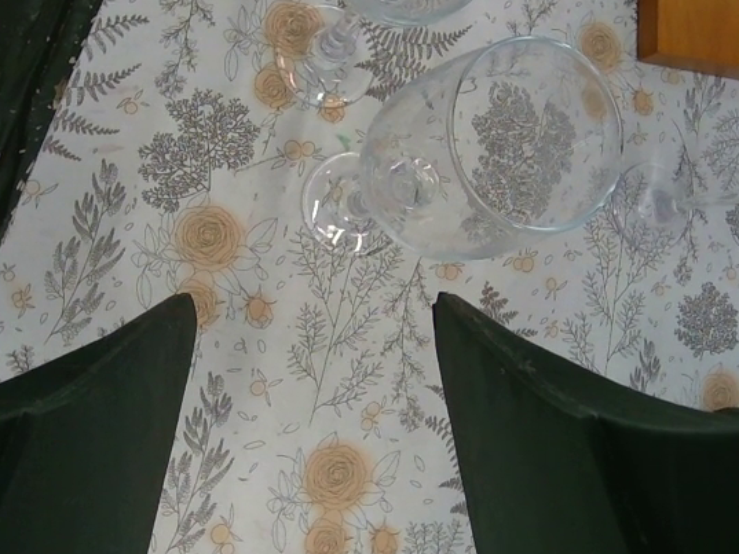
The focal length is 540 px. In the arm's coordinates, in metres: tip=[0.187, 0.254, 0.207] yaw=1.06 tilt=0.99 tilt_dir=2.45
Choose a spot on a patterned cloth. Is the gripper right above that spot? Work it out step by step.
Patterned cloth: pixel (315, 457)
Spot straight below the gripper: (235, 294)
Offset right in the image: about 0.053 m
Offset up in the image: about -0.102 m
Image right, in the arm's axes = (cos(yaw), sin(yaw)) = (cos(1.06), sin(1.06)) = (0.489, 0.872)
Image up, in the arm's axes = (-sin(yaw), cos(yaw)) = (-0.872, 0.489)
Move = offset right * image right + offset up * image up = 0.053 * (0.489, 0.872) + (-0.102) * (-0.872, 0.489) = (0.115, -0.004) m
Goal = tip + move = (0.187, 0.254) + (0.115, -0.004) = (0.302, 0.250) m
Length of the move = sqrt(0.115^2 + (-0.004)^2) = 0.115 m
Lined up (within 0.02 m)? 0.115 >= 0.02, so no
